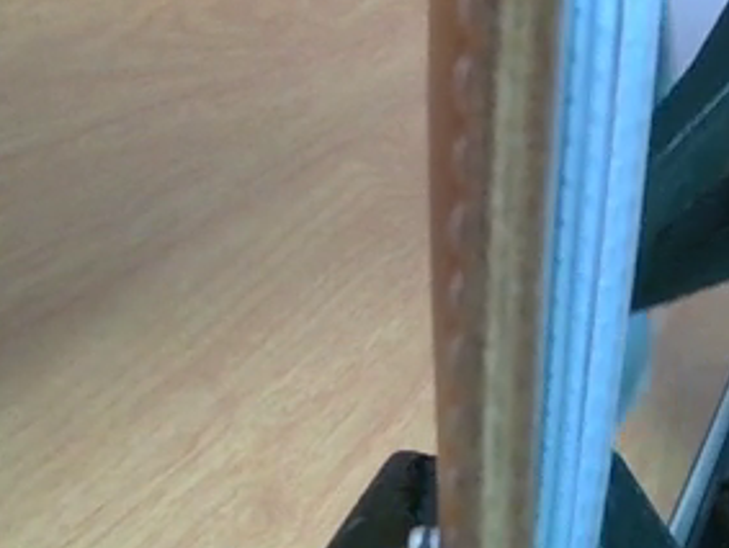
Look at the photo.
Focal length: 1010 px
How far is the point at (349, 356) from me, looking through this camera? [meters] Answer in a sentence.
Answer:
In camera coordinates, the point at (349, 356) has a depth of 0.438m.
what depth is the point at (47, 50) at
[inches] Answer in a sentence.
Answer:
From the viewpoint of this photo, the point at (47, 50) is 17.3in away.
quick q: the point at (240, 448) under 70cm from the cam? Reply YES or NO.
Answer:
YES
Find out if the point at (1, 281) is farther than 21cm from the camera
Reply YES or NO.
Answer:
YES
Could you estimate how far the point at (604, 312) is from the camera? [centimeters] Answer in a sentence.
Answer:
The point at (604, 312) has a depth from the camera of 6.0cm.
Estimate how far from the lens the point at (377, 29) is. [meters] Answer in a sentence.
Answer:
In camera coordinates, the point at (377, 29) has a depth of 0.605m.
